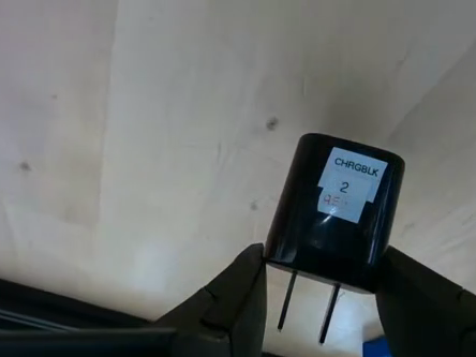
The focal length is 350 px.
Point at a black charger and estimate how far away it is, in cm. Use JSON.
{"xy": [330, 229], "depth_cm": 9.2}
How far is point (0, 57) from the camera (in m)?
0.12
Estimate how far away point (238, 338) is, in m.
0.07
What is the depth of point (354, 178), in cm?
9.4
